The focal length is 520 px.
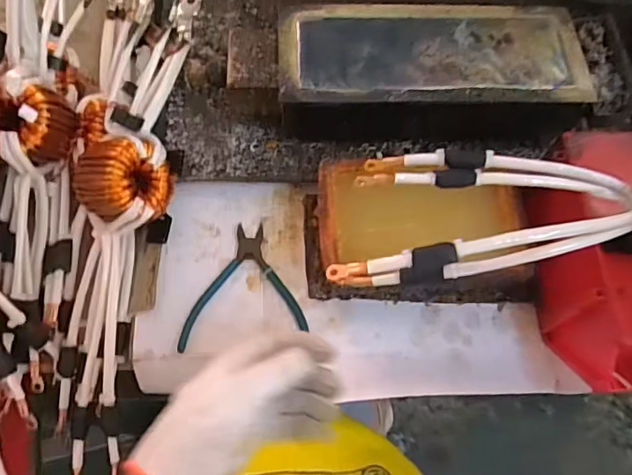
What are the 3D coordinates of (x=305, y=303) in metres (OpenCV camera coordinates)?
(-0.011, 0.067, 0.527)

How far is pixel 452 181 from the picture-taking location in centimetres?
39.9

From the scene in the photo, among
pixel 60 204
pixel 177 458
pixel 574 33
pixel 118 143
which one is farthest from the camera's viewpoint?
pixel 574 33

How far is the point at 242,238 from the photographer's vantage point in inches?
21.84

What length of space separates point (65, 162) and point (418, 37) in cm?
40.2

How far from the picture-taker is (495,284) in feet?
1.69

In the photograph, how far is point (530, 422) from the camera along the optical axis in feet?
4.33

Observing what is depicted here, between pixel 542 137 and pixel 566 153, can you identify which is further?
pixel 542 137

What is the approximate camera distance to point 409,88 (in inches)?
21.37

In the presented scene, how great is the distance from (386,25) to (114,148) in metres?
0.33

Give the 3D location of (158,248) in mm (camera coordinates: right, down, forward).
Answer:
(-164, 12, 541)

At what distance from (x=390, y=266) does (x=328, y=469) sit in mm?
247

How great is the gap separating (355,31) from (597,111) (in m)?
0.28

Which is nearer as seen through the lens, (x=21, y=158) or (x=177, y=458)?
(x=177, y=458)

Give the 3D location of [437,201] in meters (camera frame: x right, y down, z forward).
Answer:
(0.124, -0.037, 0.526)

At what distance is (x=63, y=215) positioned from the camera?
535 mm

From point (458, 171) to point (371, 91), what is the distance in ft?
0.59

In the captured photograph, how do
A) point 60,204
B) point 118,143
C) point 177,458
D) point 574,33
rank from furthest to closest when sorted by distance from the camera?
point 574,33, point 60,204, point 118,143, point 177,458

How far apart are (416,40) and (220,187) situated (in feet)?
0.90

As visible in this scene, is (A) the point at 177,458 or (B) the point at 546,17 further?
(B) the point at 546,17

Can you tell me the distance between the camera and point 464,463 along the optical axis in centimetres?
126.4

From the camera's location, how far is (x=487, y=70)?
22.07 inches

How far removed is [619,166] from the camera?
1.541ft
